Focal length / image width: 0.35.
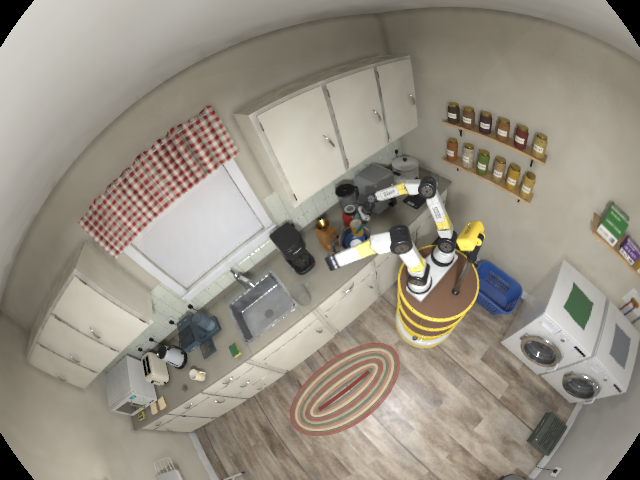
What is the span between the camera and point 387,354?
1906 millimetres

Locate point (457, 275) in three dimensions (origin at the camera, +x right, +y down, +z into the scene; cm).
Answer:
(92.2, 23.8, 130.3)

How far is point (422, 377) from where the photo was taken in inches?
65.21

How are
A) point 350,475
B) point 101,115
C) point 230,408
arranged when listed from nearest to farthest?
1. point 101,115
2. point 350,475
3. point 230,408

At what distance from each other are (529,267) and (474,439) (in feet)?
5.50

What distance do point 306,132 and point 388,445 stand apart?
249.4cm

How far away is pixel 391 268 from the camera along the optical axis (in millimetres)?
1988

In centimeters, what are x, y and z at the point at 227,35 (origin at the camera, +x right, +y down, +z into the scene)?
(-35.2, -77.9, 55.2)

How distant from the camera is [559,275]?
1.00 meters

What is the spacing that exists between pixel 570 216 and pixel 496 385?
1594mm

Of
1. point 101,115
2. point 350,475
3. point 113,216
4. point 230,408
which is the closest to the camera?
point 101,115

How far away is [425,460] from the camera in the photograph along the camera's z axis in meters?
1.12

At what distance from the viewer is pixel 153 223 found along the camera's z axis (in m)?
1.14

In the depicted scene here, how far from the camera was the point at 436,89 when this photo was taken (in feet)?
4.31

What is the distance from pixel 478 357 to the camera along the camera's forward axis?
1.56 m

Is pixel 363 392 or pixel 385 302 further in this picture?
pixel 385 302

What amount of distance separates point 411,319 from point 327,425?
4.309ft

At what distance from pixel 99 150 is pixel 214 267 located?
3.808 ft

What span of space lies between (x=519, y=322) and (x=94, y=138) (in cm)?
330.8

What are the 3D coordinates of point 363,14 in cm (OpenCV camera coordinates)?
(32.9, -170.4, 106.4)

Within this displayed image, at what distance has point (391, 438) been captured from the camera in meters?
1.37

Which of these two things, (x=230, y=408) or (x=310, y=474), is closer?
(x=310, y=474)

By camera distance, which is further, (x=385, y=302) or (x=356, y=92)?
(x=385, y=302)
